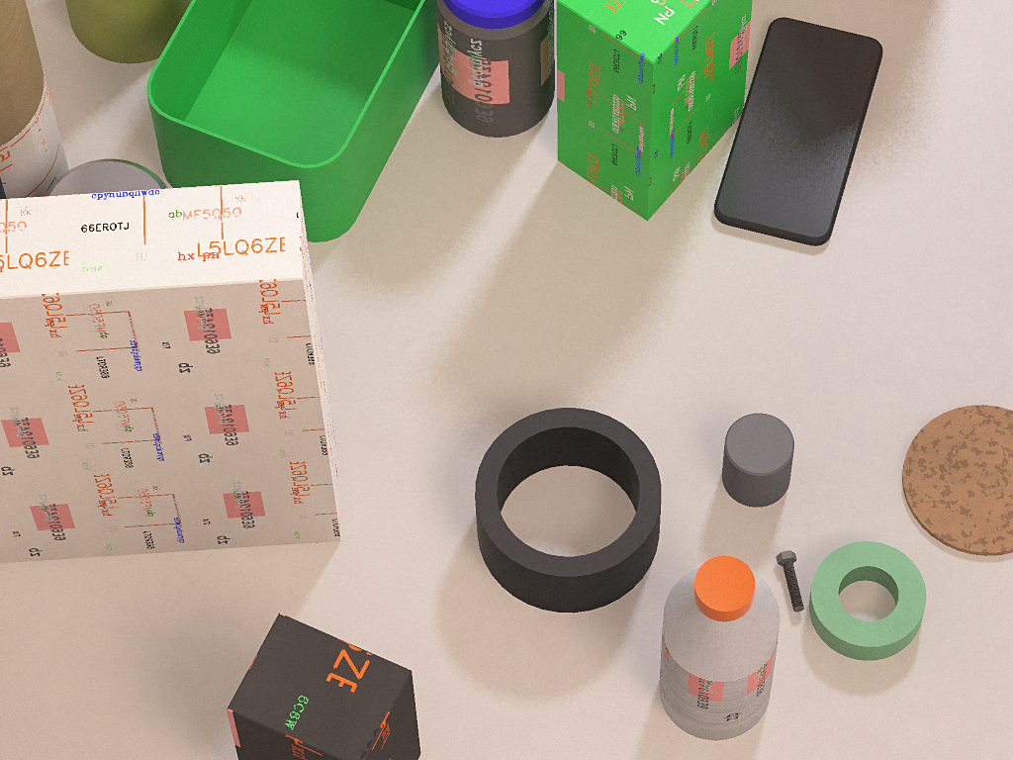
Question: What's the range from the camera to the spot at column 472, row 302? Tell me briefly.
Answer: 1.93m, roughly.

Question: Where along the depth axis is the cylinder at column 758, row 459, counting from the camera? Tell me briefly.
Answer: Approximately 1.84m.

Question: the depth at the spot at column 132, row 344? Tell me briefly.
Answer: Around 1.65m.

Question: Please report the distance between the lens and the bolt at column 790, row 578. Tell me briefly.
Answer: I'd estimate 1.84m.

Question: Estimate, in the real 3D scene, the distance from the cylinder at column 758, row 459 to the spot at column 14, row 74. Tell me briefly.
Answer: ~0.44m

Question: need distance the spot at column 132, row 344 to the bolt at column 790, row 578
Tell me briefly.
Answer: Around 0.40m.

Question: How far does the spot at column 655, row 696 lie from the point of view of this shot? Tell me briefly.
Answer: Its depth is about 1.82m.

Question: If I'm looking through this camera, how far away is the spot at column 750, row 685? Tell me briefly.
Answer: That's 1.75m.

